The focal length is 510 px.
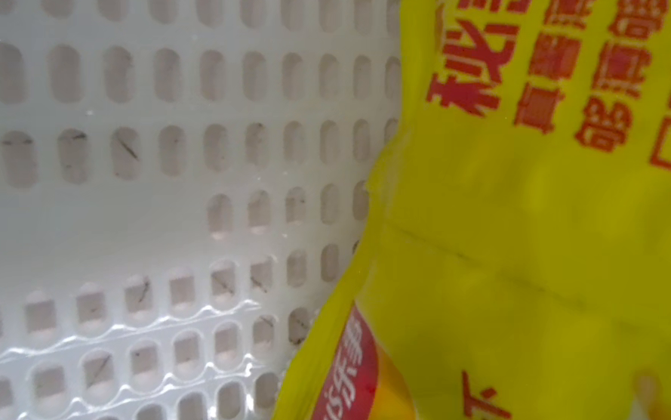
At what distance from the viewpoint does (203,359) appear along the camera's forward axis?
0.133 m

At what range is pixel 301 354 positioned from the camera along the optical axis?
135 millimetres

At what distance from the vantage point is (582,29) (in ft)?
0.287

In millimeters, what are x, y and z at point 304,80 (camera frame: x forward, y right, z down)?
(126, -7, -30)

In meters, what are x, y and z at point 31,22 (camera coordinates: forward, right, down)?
(0.103, -0.056, -0.033)

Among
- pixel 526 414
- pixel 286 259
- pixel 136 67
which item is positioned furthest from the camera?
pixel 286 259

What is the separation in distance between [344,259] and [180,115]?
5.5 cm

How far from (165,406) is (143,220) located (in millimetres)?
44

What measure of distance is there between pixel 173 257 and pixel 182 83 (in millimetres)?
37

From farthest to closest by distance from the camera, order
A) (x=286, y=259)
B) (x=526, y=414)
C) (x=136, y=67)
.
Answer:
(x=286, y=259), (x=136, y=67), (x=526, y=414)

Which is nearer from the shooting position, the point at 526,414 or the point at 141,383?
the point at 526,414

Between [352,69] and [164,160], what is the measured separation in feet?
0.160

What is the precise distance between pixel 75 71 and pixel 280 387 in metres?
0.086

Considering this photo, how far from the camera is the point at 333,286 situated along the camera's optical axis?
0.469ft

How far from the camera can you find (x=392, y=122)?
0.139 meters

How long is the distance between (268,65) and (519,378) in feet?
0.276

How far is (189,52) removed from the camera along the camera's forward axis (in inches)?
4.50

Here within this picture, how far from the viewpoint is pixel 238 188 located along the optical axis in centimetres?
12.6

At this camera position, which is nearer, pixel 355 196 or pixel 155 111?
pixel 155 111

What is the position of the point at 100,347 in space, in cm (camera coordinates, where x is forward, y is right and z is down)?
(12.3, -5.1, 2.8)

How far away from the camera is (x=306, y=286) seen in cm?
13.9

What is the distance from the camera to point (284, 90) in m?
0.124
